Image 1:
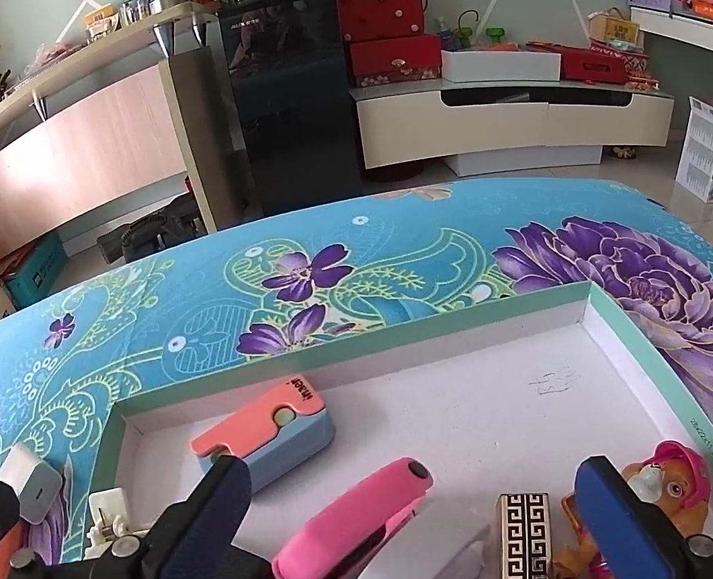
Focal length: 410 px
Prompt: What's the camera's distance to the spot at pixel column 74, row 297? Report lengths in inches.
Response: About 13.6 inches

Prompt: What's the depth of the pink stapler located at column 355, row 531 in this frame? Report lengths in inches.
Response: About 4.4 inches

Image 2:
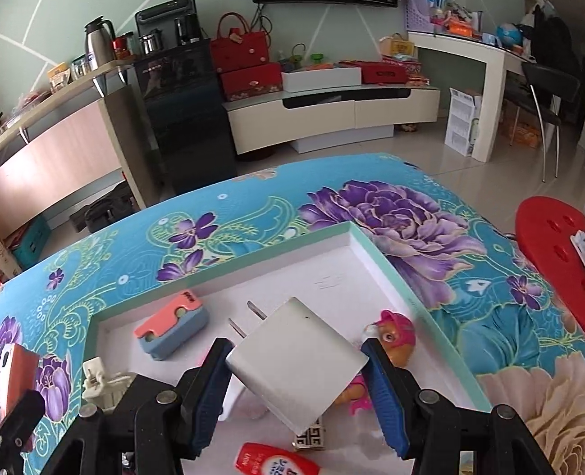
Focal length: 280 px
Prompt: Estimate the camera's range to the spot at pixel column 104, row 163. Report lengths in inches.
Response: About 45.3 inches

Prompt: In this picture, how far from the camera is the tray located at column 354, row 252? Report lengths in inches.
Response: About 10.9 inches

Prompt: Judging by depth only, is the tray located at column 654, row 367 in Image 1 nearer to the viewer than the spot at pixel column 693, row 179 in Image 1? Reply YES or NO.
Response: YES

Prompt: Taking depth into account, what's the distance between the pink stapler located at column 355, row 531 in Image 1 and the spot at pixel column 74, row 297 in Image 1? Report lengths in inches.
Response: About 14.8 inches

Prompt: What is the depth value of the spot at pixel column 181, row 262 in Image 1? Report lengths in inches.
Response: About 13.7 inches

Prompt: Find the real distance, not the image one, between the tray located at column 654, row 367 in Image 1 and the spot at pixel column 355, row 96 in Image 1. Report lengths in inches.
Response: About 47.1 inches

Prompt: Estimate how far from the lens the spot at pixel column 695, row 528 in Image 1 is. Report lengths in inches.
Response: About 3.6 inches

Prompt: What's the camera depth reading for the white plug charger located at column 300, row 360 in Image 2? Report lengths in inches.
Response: About 3.8 inches

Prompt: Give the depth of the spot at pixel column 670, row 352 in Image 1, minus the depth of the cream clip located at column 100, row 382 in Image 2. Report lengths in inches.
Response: 1.5 inches

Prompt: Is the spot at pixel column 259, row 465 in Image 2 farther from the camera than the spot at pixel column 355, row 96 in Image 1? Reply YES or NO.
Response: NO

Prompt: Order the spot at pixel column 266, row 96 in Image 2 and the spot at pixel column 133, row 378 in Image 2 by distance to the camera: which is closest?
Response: The spot at pixel column 133, row 378 in Image 2

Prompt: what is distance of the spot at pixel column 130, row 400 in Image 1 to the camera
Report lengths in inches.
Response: About 8.0 inches

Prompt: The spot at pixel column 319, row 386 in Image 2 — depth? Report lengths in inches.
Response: About 3.5 inches

